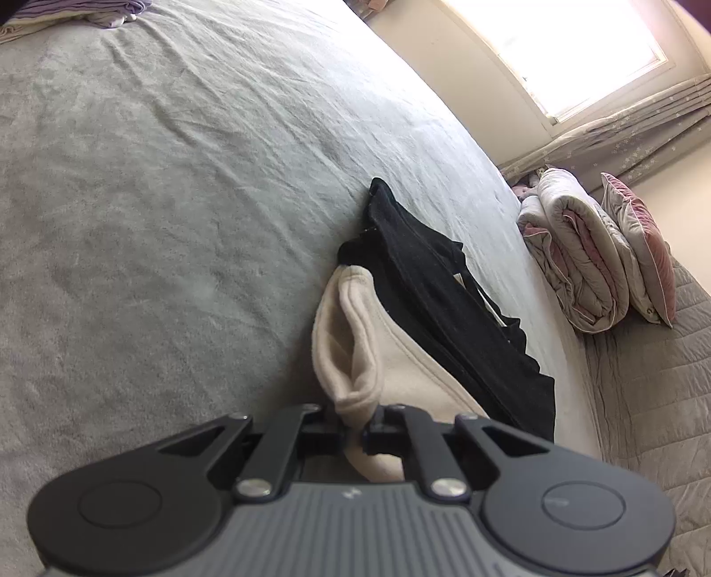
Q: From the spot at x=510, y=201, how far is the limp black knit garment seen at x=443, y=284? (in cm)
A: 97.9 cm
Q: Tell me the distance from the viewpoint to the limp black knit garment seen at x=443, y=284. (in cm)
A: 32.1 cm
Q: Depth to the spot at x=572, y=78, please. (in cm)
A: 159.0 cm
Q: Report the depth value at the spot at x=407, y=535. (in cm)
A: 4.7 cm
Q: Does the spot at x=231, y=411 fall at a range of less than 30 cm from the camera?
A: yep
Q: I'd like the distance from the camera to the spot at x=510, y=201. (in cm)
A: 107.4 cm
